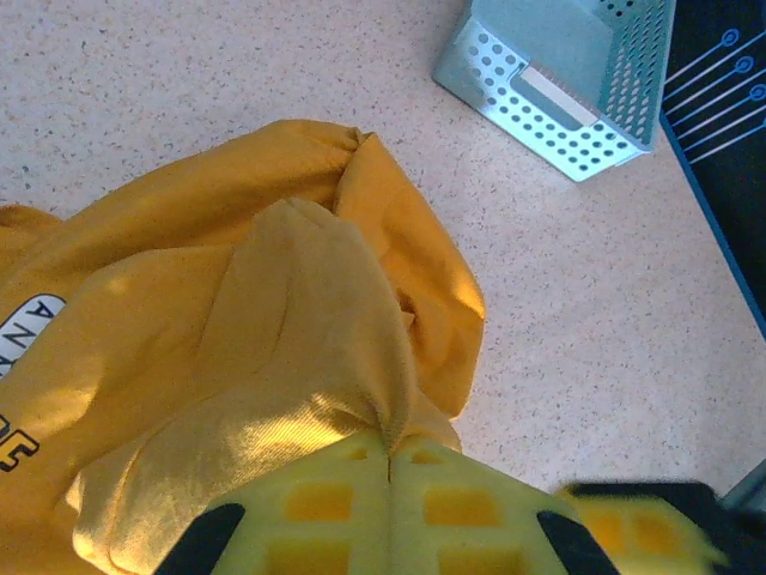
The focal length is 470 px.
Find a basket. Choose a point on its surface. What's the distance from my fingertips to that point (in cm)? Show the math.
Where the fingertips would meet: at (389, 458), depth ≈ 9.3 cm
Basket: at (509, 48), depth ≈ 38.0 cm
Ahead = object depth - fingertip depth = 38.0 - 9.3 = 28.7 cm
Right of the fingertips ≈ 10.2 cm
Down from the fingertips ≈ -23.0 cm
Distance = √(ahead² + right² + down²) = √(28.7² + 10.2² + (-23.0)²) = 38.2 cm
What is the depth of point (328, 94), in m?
0.395
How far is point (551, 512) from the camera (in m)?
0.062
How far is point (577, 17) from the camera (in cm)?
57.1
